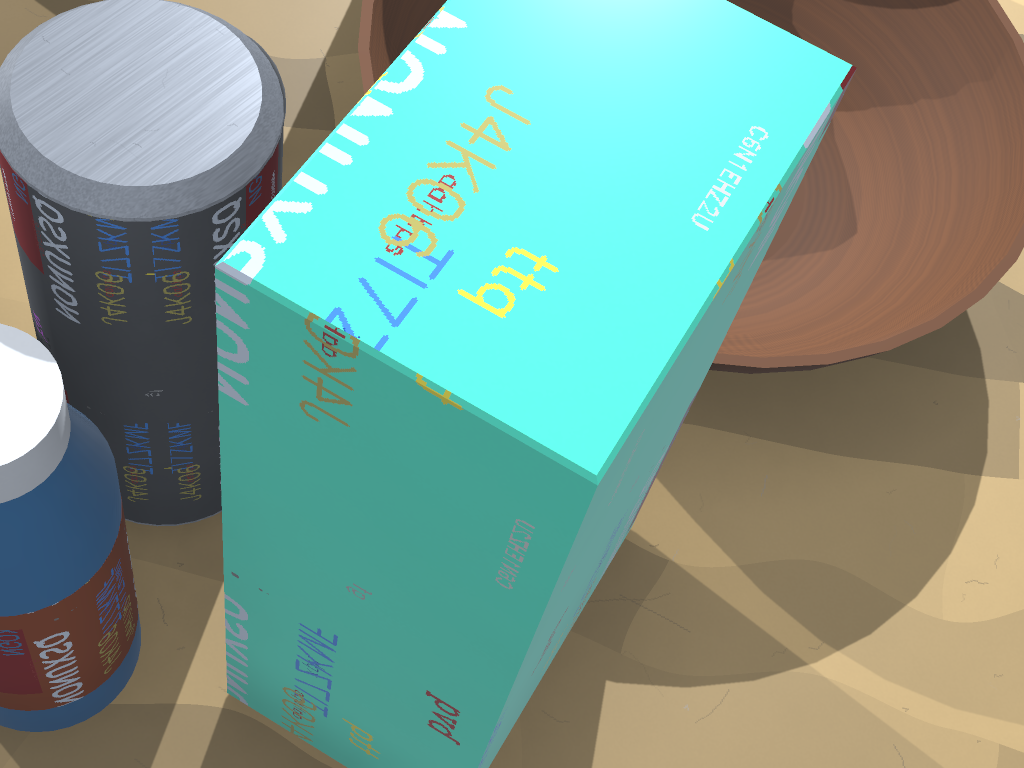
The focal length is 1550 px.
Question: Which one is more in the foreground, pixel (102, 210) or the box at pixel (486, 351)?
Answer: the box at pixel (486, 351)

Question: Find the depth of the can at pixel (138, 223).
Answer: about 27.5 centimetres

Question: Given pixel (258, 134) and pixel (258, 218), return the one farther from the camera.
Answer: pixel (258, 134)

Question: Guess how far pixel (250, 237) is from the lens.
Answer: about 21.8 centimetres

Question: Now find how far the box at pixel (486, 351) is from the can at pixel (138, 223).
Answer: about 9.0 centimetres

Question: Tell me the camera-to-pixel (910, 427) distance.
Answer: about 43.3 centimetres

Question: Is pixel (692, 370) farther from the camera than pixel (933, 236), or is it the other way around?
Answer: pixel (933, 236)

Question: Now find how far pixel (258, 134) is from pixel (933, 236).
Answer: about 22.9 centimetres

